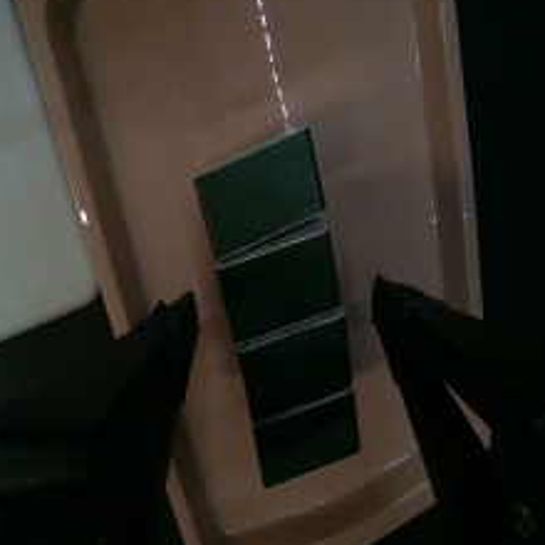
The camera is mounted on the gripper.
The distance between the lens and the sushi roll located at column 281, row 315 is 13.3 centimeters.
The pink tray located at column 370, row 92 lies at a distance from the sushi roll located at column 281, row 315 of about 8.6 centimeters.
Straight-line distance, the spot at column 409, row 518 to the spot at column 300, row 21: 18.1 centimeters.
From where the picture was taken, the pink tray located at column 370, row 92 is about 16.6 centimeters away.
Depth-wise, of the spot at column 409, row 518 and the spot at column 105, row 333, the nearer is the spot at column 105, row 333.
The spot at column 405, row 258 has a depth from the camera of 18.3 centimeters.
